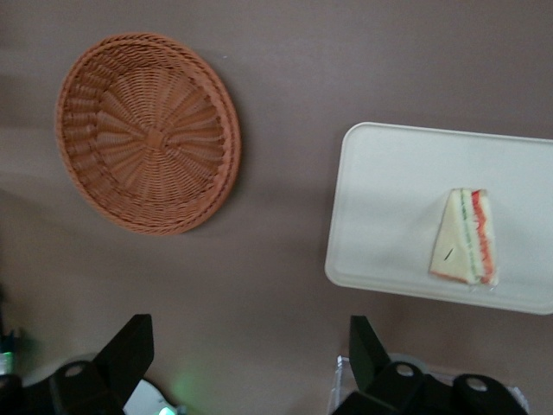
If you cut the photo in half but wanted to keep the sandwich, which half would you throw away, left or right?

Left

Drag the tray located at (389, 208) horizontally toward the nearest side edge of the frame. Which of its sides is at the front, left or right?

Right

